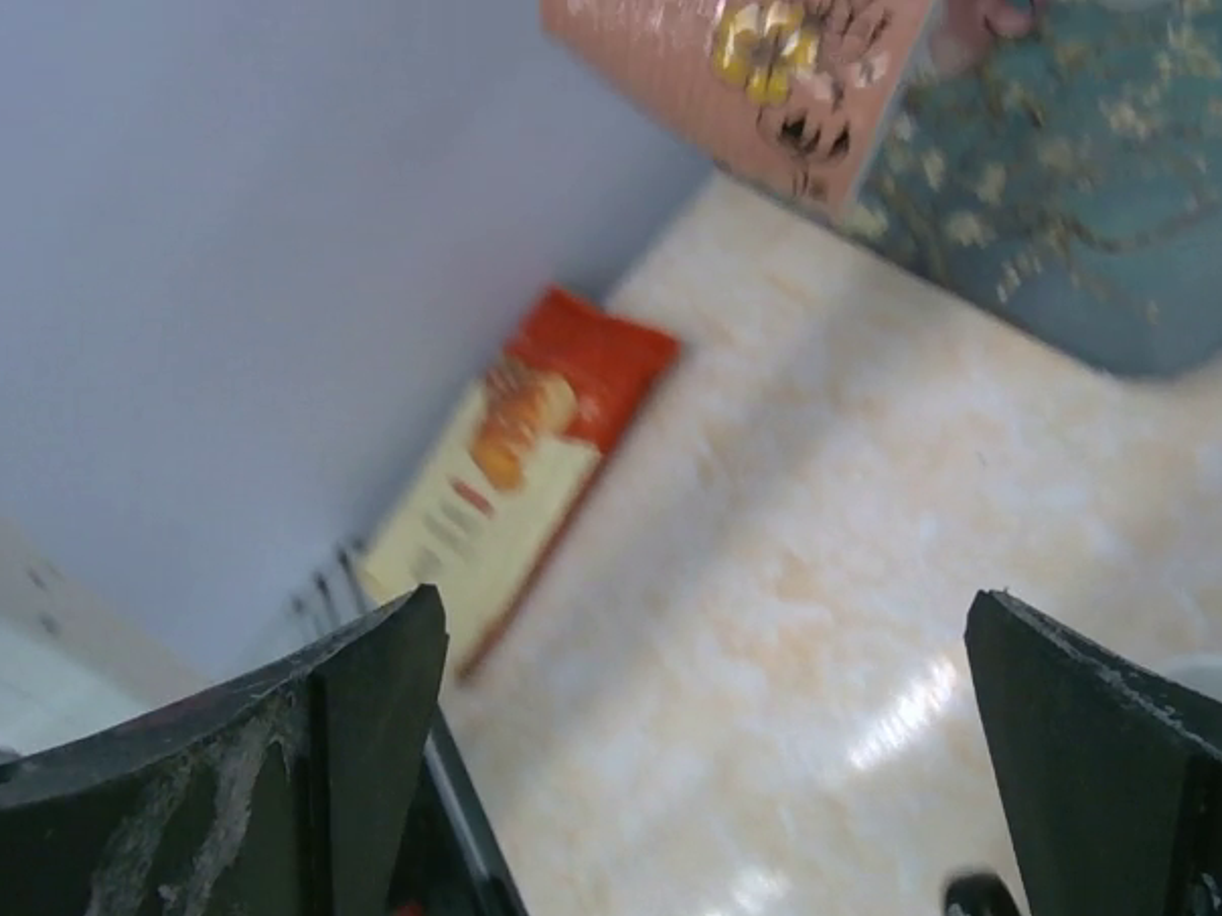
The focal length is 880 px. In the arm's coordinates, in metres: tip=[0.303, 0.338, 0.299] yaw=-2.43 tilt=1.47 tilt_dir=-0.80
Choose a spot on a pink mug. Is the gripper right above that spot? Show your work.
Pink mug: pixel (742, 69)
Spot straight below the gripper: (1087, 874)
Gap right in the picture ≈ 0.009 m, ignoring height (the point only appears left of the landing spot because of the viewpoint)
Gap up in the picture ≈ 0.156 m
Picture right, in the arm's axes = (cos(yaw), sin(yaw)) = (cos(-2.43), sin(-2.43)) = (-0.757, -0.653)
Picture up, in the arm's axes = (-sin(yaw), cos(yaw)) = (0.653, -0.757)
Move = gap right × picture right + gap up × picture up = 0.009 × (-0.757, -0.653) + 0.156 × (0.653, -0.757) = (0.095, -0.124) m
New position = tip + move = (0.303, 0.338) + (0.095, -0.124) = (0.398, 0.214) m
Distance to move = √(0.095² + (-0.124)²) = 0.156 m
Lined up (within 0.02 m)? 0.156 ≥ 0.02, so no
